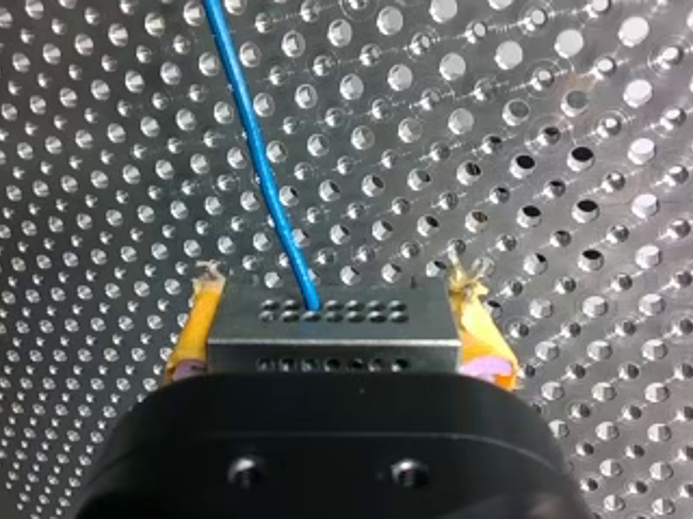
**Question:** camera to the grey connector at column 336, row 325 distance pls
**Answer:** about 10.9 cm

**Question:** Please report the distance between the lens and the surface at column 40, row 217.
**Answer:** about 34.6 cm

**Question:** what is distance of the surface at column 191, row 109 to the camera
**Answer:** about 28.4 cm

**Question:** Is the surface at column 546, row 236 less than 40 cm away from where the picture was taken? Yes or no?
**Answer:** yes

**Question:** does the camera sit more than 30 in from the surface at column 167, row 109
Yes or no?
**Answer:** no

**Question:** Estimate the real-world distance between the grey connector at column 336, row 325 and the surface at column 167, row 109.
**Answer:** about 21.1 cm

